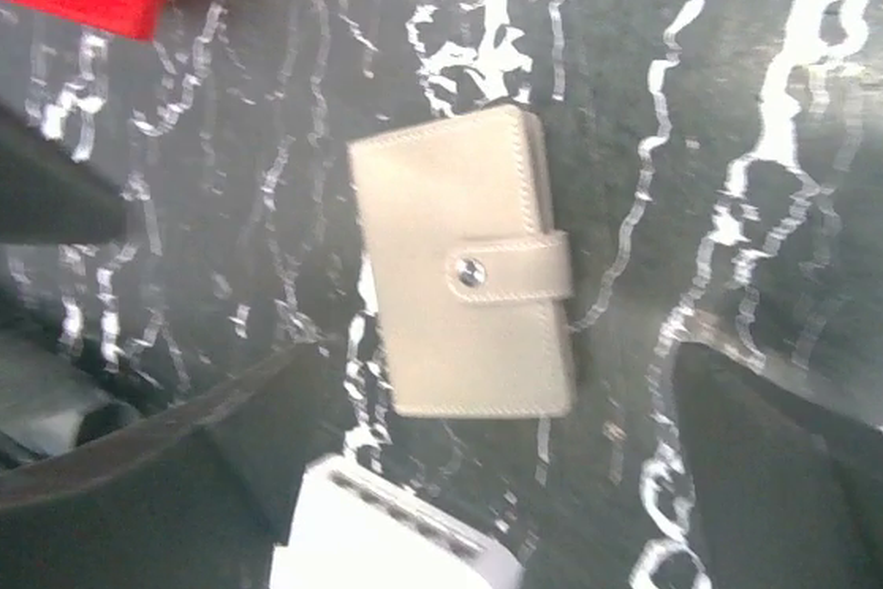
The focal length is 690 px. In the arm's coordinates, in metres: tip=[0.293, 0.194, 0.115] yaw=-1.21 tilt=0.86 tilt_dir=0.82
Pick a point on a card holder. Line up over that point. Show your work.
Card holder: at (464, 246)
Spot straight below the gripper: (625, 293)
Error right in the image ≈ -0.050 m
Error up in the image ≈ 0.016 m
Image right, in the arm's axes = (cos(yaw), sin(yaw)) = (cos(-1.21), sin(-1.21)) = (0.353, -0.936)
Image up, in the arm's axes = (-sin(yaw), cos(yaw)) = (0.936, 0.353)
Move = error right × image right + error up × image up = -0.050 × (0.353, -0.936) + 0.016 × (0.936, 0.353) = (-0.003, 0.052) m
Goal = tip + move = (0.293, 0.194) + (-0.003, 0.052) = (0.290, 0.246) m
Distance to move = √((-0.003)² + 0.052²) = 0.052 m
Lined up already (within 0.02 m)? 0.052 ≥ 0.02, so no
